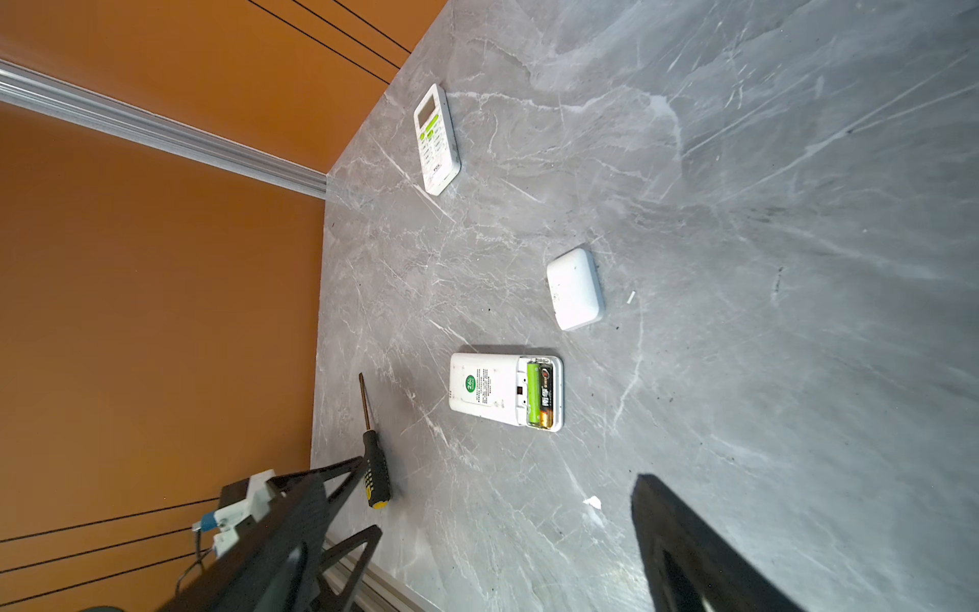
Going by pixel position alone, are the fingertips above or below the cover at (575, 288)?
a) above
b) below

b

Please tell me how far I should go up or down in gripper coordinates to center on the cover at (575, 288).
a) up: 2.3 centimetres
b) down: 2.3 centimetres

b

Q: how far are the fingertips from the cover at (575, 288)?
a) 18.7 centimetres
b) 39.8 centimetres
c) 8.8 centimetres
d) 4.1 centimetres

a

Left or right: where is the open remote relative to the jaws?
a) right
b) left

a

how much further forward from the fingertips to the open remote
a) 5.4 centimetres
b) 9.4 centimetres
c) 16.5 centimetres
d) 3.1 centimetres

c

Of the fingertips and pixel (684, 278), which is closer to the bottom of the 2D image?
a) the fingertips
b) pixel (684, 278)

a

